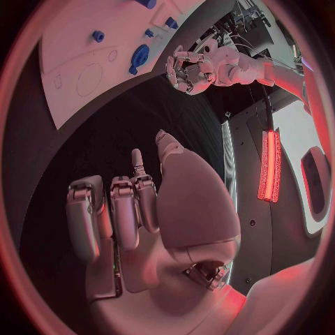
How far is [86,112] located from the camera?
7.58 inches

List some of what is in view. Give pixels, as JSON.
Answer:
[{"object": "blue gear", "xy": [140, 55]}]

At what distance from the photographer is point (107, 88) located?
193mm
